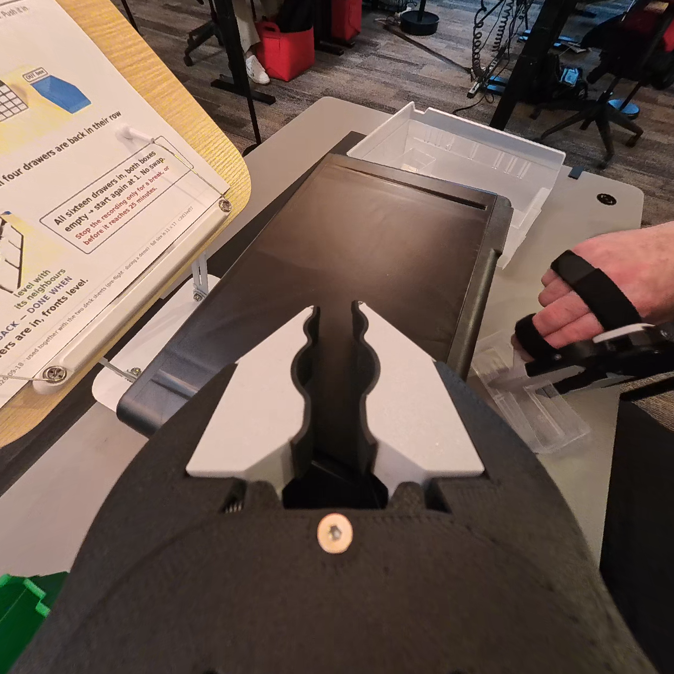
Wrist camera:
depth reading for the spot at pixel 76,289 (inches) = 8.2
camera range to the spot at pixel 203,348 (inches) = 6.2
depth reading for the spot at pixel 48,24 (inches) = 8.2
farther of the spot at pixel 383,35 and the spot at pixel 647,507 = spot at pixel 383,35
depth of the spot at pixel 571,286 (inches) = 9.7
sensor-to-spot at pixel 632,363 distance (inches) = 9.1
